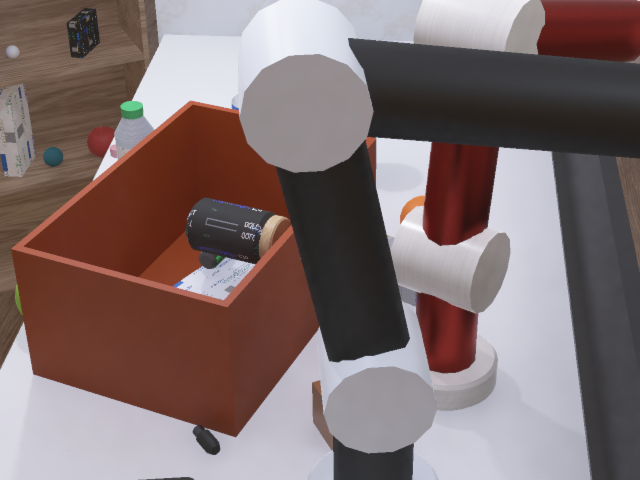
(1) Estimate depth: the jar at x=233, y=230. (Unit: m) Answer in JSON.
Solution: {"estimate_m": 1.40}
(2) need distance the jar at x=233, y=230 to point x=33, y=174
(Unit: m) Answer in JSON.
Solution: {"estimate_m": 1.39}
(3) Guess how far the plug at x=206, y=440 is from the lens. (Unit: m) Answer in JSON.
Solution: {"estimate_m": 1.30}
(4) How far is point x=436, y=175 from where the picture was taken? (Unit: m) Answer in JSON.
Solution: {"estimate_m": 1.26}
